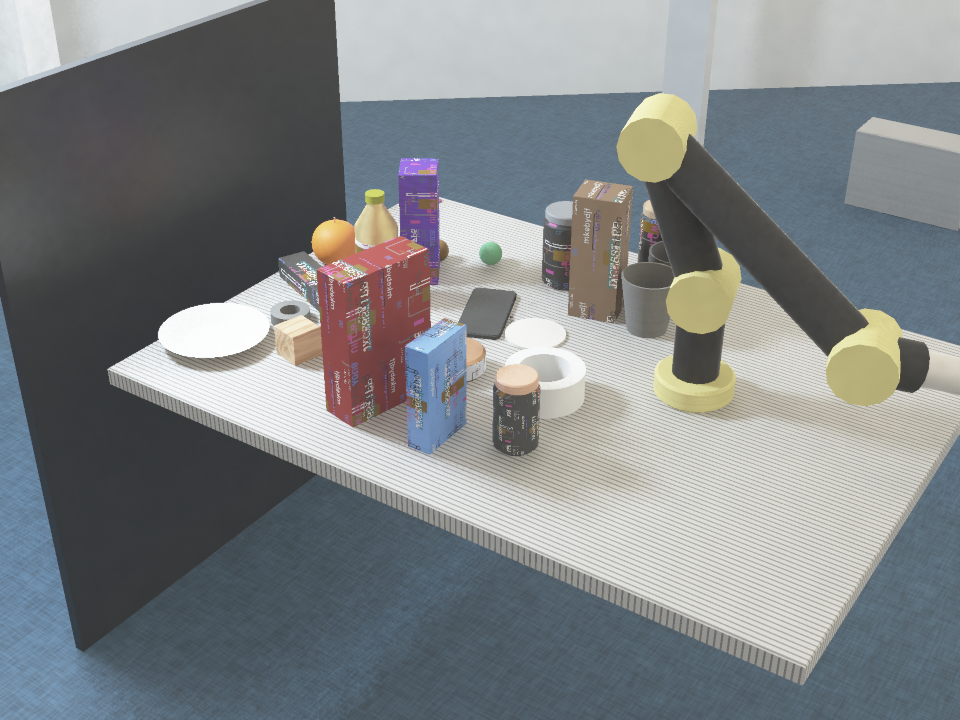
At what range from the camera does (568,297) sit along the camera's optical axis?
2.109 m

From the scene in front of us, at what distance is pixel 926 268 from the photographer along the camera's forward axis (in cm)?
367.0

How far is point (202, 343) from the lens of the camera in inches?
77.57

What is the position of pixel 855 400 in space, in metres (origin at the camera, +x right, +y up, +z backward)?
(0.470, -0.051, -1.609)

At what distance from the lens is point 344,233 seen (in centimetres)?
215.9

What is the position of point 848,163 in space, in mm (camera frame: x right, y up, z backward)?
(1239, 661, -4326)

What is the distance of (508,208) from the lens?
4.008 meters

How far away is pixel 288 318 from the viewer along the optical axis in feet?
6.585

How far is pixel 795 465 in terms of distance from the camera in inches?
67.40

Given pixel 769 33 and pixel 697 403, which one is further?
pixel 769 33

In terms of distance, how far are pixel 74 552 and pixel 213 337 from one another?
0.548 metres

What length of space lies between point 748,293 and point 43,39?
2.396 meters

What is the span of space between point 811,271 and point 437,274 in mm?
710

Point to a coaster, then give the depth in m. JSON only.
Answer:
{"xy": [535, 333], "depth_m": 2.000}

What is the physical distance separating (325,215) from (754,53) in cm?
281.8

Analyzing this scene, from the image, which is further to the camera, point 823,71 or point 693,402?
point 823,71

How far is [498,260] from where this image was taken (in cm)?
219.3

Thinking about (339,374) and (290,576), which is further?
(290,576)

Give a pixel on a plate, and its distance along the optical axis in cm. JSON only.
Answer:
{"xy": [213, 330], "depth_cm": 200.4}
